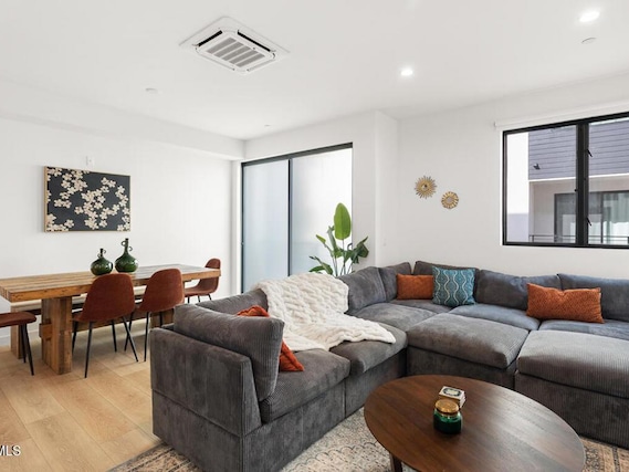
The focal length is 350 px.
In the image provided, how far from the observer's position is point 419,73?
10.3 feet

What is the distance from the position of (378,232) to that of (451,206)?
2.95ft

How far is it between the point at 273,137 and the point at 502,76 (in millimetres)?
3144

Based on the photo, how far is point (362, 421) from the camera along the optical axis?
7.48ft

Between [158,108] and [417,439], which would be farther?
[158,108]

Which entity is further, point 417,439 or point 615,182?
point 615,182

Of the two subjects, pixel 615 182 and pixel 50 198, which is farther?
pixel 50 198

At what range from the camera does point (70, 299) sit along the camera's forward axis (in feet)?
10.5

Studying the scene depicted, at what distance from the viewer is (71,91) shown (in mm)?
3627

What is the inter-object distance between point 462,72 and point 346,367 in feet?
8.75

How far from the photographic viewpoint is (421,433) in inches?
57.1

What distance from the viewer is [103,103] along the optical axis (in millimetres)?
3989

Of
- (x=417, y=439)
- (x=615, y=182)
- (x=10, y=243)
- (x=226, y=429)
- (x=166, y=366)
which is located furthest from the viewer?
(x=10, y=243)

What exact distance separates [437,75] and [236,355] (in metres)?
2.90

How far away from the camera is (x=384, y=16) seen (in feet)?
7.47

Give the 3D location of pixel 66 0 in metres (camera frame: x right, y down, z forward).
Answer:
(-1.49, -1.42, 2.19)

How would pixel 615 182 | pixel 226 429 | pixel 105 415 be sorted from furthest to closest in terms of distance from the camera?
1. pixel 615 182
2. pixel 105 415
3. pixel 226 429

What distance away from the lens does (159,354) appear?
80.8 inches

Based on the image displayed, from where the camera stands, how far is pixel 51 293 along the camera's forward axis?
2914mm

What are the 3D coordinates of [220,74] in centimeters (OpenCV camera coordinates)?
(-84, -145, 321)

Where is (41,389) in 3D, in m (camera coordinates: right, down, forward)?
(-2.10, 1.18, 2.80)

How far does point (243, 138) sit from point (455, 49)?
3.69 metres

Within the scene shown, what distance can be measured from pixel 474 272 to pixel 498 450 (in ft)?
8.47
